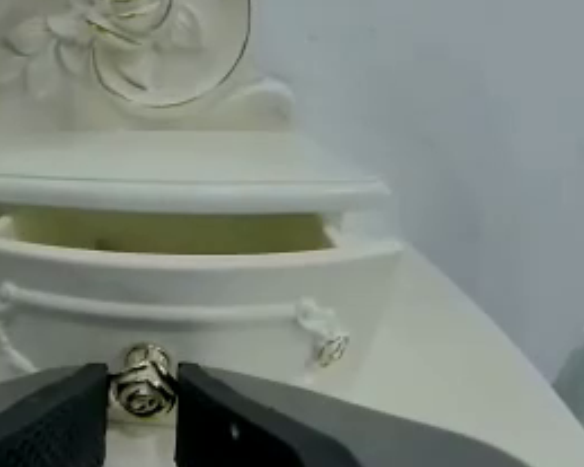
Q: does pixel column 192, row 43 sit closer to the lens than pixel column 382, row 28 does
Write 1 for yes and 0 for no.
A: 1
Q: Does pixel column 361, row 165 appear closer to the camera than pixel column 23, row 120 in this picture? Write 1 for yes and 0 for no.
A: 0
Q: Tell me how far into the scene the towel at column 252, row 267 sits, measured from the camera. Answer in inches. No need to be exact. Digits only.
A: towel not visible
Q: how far pixel column 384, row 131 from the drawer at column 170, row 274
Answer in inches. No need to be exact. Digits only.
A: 9
